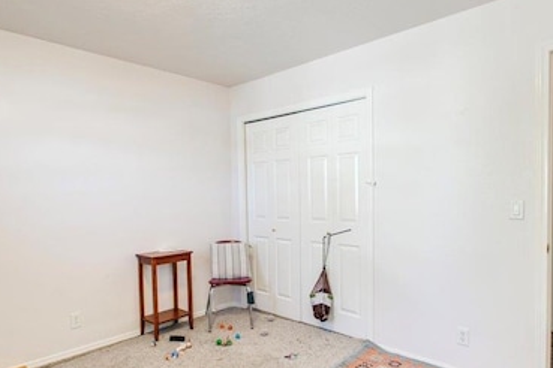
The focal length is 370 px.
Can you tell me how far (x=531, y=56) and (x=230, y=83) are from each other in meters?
2.66

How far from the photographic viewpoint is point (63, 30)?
265 cm

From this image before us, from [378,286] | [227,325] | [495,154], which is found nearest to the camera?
[495,154]

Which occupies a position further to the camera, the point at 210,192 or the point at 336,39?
the point at 210,192

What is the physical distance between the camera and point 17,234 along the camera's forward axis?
103 inches

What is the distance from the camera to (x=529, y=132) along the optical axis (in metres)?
2.18

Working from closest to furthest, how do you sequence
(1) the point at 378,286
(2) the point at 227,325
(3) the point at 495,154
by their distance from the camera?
(3) the point at 495,154 → (1) the point at 378,286 → (2) the point at 227,325

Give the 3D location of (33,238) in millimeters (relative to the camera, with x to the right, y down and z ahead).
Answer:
(-1789, 414, 2676)

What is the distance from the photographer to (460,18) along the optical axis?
2476 mm

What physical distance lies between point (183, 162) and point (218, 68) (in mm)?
952

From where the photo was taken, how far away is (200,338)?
10.1ft

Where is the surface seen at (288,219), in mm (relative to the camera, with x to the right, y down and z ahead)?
(116, 358, 3552)

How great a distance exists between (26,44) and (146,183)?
1.33 m

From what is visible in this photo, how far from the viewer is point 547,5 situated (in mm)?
2163

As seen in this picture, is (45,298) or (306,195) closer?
(45,298)

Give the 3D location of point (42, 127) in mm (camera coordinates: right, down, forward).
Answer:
(-1746, -406, 2772)

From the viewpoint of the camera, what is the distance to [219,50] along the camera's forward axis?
3030 mm

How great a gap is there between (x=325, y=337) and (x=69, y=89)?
289 centimetres

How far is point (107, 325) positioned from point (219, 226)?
4.67 feet

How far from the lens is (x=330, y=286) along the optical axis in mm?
3164

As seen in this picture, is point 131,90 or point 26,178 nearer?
point 26,178

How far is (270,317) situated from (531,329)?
2184 millimetres

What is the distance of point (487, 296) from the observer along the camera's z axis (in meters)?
2.29
